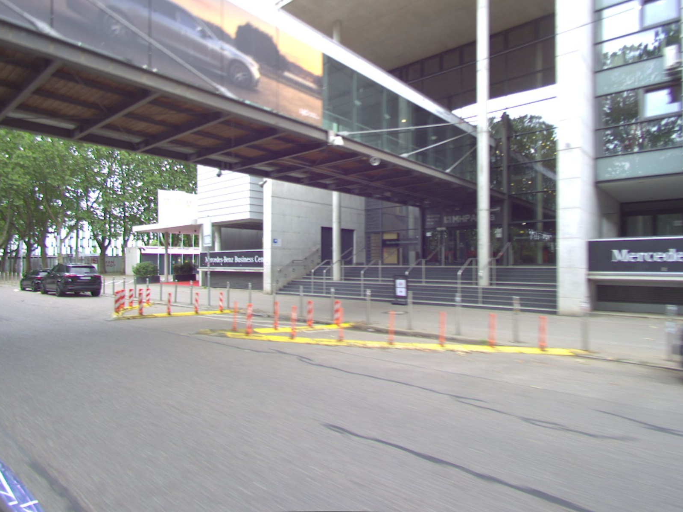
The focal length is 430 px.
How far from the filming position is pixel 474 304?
52.1 ft

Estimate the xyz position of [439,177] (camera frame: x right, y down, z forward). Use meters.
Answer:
(3.79, -2.96, 16.60)

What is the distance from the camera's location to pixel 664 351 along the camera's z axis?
867 centimetres

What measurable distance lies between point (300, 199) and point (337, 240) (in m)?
3.96

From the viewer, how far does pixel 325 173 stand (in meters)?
16.8

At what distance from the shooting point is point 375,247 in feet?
92.0

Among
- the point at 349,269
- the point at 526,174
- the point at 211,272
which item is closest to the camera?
the point at 349,269

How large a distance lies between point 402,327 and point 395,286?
5.38 metres

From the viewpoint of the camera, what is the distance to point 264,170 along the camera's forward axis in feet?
53.0

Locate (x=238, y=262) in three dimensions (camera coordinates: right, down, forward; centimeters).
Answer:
(-631, 39, 2589)

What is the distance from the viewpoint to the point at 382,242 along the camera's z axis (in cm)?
2781

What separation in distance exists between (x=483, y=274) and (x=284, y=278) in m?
10.8

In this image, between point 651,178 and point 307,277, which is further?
point 307,277

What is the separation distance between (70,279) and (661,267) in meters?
25.3

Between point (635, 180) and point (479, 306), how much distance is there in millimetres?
6457

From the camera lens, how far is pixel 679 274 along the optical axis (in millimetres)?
12375

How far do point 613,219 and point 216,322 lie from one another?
55.9 ft

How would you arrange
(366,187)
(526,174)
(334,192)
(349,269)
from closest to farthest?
(366,187) → (334,192) → (349,269) → (526,174)

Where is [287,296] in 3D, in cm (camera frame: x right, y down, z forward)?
(-277, 201, 2156)

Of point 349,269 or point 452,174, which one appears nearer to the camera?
point 452,174

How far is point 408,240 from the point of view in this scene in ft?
109

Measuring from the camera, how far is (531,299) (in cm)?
1484

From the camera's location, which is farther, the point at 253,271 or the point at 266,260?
the point at 253,271
